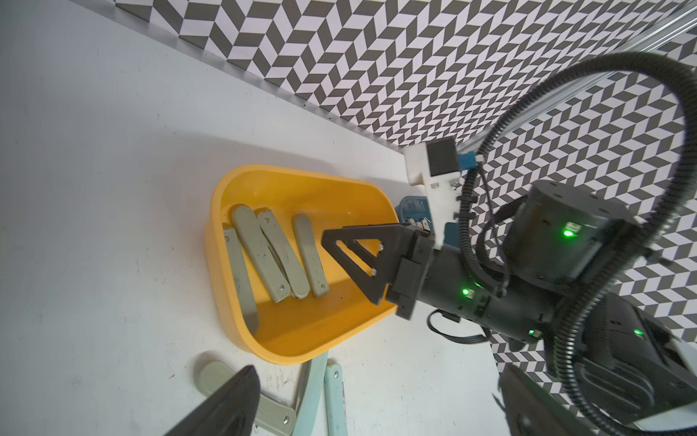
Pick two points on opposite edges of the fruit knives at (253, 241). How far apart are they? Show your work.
Actual span ≈ 10.4 cm
Opposite edges: (237, 207), (282, 299)
Span in the image = √((282 - 237)² + (299 - 207)²) = 102 px
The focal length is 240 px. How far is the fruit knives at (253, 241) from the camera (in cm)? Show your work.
Distance from the camera = focal length · actual span / span in the image = 240 · 10.4 / 102 = 24.5 cm
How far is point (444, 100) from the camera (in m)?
0.530
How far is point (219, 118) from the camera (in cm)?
28.8
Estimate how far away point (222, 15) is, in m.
0.284
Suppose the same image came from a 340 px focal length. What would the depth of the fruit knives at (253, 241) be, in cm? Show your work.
Distance from the camera = focal length · actual span / span in the image = 340 · 10.4 / 102 = 34.7 cm
